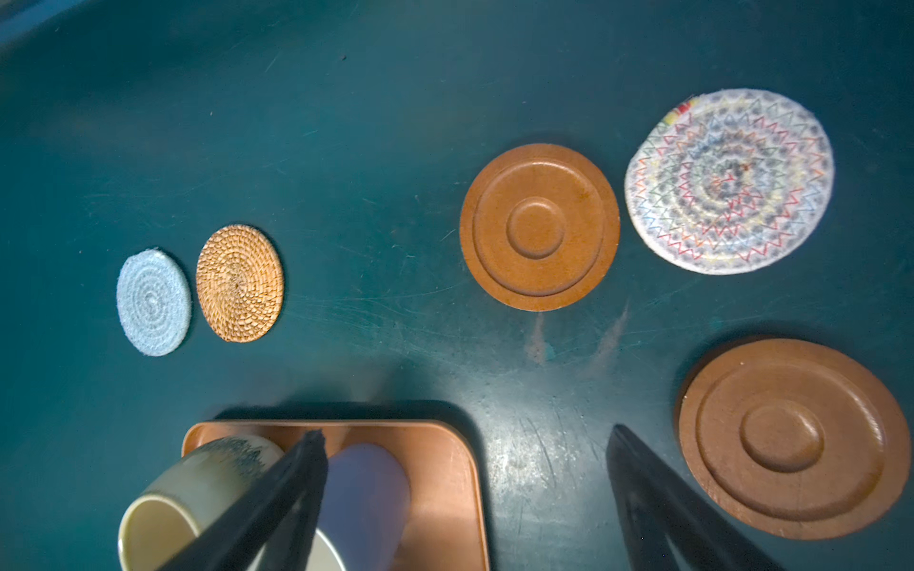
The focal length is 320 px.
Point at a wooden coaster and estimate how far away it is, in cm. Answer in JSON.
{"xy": [795, 437], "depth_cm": 19.1}
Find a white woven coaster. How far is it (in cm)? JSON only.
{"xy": [731, 171], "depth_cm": 19.6}
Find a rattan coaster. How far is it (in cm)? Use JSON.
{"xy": [239, 270], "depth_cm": 30.9}
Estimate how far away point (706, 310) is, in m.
0.207
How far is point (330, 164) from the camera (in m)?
0.281
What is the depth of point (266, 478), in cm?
7.2
